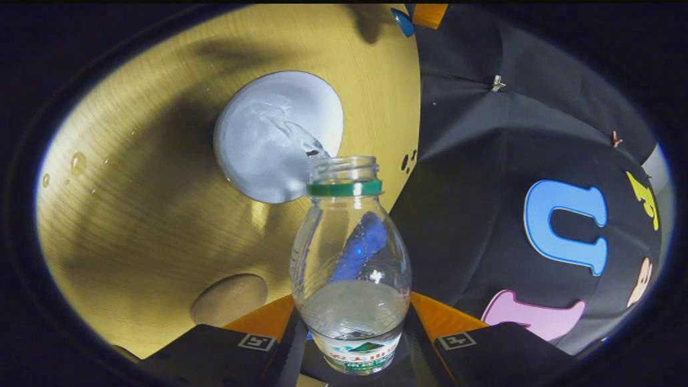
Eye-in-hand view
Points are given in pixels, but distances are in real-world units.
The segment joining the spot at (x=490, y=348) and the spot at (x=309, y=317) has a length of 9 cm.
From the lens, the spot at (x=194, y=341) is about 5 cm away.
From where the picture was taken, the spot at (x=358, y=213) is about 9 cm away.
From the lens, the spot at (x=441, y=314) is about 9 cm away.
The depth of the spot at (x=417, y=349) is 7 cm.
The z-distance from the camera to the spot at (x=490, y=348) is 5 cm.
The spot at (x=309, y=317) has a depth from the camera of 9 cm.
